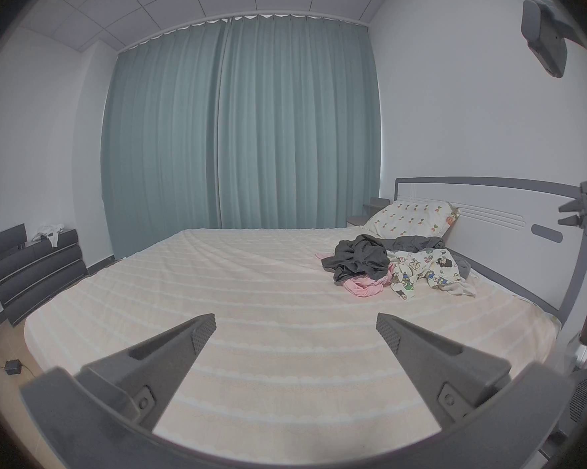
**From the camera, how far is point (373, 105)? I need it in feet.**
approximately 4.8 feet

**In terms of depth, which comes first from the camera: point (228, 206) or point (245, 278)?**
point (245, 278)

**Estimate the distance between the camera and point (153, 169). I need it in feet.**
approximately 4.7 feet

**Depth comparison between point (414, 187) and point (234, 224): which is farther?**
point (234, 224)

